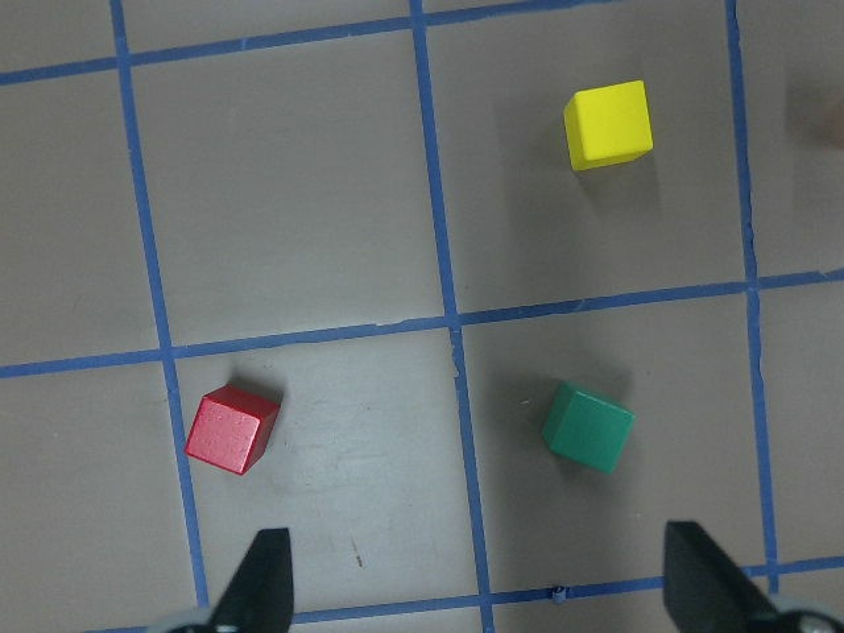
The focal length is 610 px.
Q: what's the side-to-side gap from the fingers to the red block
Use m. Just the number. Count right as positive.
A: -0.158
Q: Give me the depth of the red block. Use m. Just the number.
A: 0.456
